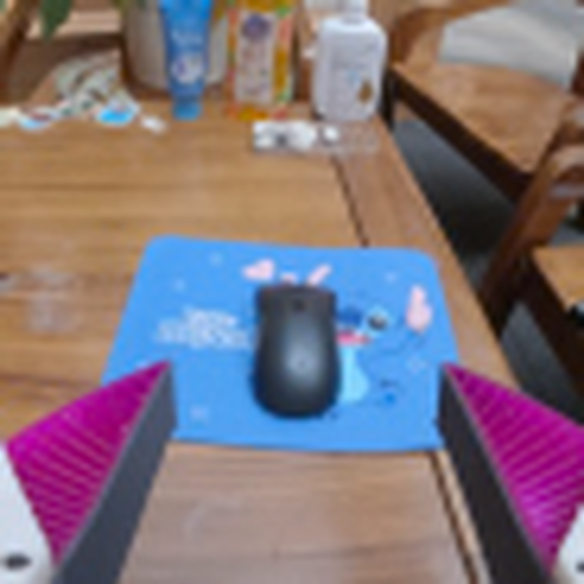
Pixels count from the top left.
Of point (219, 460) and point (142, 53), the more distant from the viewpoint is point (142, 53).
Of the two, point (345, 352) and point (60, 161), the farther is point (60, 161).
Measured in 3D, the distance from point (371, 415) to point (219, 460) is 11 centimeters.
